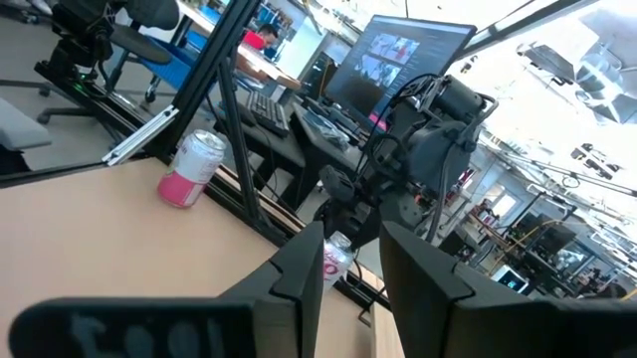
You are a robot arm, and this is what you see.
Between the point at (501, 91) and the point at (128, 78), which is further from where the shot was taken? point at (501, 91)
Compute the depth of the point at (103, 85) in camera coordinates. (in meters) No need to be exact. Just the number. 0.7
Distance from camera: which is greater, the point at (271, 103) or the point at (70, 82)? point at (271, 103)
